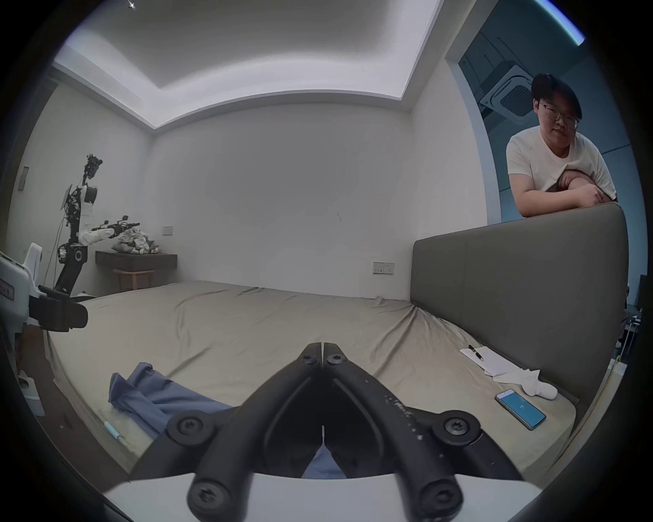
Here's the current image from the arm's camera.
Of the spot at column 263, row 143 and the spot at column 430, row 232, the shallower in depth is the spot at column 430, row 232.
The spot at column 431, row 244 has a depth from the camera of one hundred fifteen centimetres.
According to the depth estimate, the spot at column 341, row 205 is one hundred fifty-four centimetres from the camera.
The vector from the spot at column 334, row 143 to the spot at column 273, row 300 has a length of one hundred forty-one centimetres.
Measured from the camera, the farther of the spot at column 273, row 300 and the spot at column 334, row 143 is the spot at column 334, row 143.
